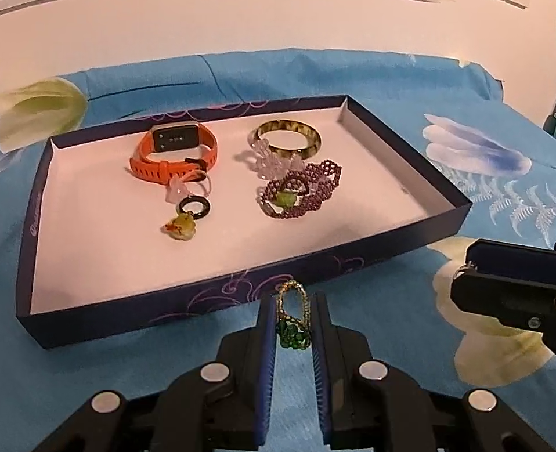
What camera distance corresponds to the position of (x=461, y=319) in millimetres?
198

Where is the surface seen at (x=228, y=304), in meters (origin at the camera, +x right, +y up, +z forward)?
(-0.027, -0.043, 0.190)

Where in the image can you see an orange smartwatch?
(172,151)

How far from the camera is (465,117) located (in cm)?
42.8

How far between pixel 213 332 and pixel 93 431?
125mm

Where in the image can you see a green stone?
(291, 314)

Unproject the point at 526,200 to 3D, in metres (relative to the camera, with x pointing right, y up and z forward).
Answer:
(0.253, 0.024, 0.299)

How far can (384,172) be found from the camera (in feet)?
0.999

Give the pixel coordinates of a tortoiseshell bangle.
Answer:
(288, 137)

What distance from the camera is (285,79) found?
414mm

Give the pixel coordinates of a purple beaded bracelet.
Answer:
[300,189]

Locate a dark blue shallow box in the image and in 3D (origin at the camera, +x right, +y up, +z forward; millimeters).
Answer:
(195, 302), at (-42, -39, 178)

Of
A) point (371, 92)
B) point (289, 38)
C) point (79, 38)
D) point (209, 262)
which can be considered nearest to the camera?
point (209, 262)

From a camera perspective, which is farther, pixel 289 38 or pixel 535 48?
pixel 535 48

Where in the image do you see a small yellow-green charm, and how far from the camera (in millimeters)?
(181, 228), 222 millimeters

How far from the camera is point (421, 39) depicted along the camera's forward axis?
47.3 centimetres

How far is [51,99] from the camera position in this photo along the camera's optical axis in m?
0.316

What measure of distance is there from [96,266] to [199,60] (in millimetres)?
271

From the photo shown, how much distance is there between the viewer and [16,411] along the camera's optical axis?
5.03 inches

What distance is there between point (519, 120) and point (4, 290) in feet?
2.154

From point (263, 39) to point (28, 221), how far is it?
0.337 meters

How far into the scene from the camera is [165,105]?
374 millimetres

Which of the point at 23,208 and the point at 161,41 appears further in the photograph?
the point at 161,41
